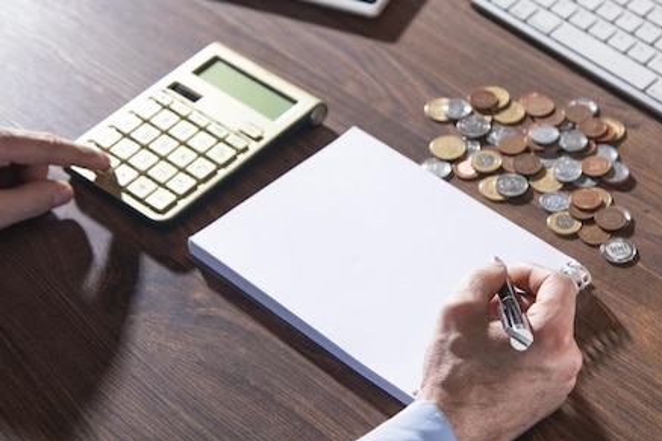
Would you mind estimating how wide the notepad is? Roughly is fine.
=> The estimated width of the notepad is 6 in.
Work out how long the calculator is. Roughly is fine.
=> The longest side of the calculator is approximately 6 in.
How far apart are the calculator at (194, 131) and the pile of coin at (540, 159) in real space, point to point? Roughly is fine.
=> Between the calculator at (194, 131) and the pile of coin at (540, 159), the distance is 10 in.
